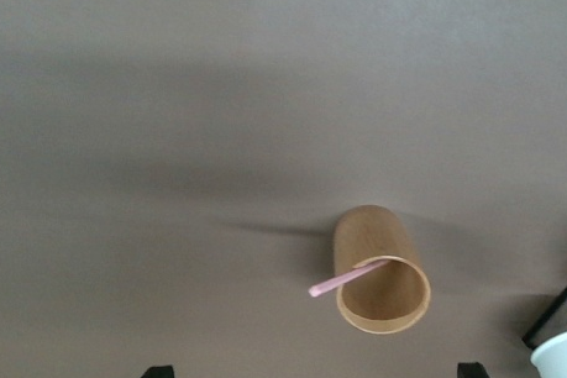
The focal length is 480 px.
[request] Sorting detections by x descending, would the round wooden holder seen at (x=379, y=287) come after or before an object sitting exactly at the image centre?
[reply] Before
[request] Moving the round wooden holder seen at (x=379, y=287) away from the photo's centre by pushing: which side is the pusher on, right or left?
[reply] Left
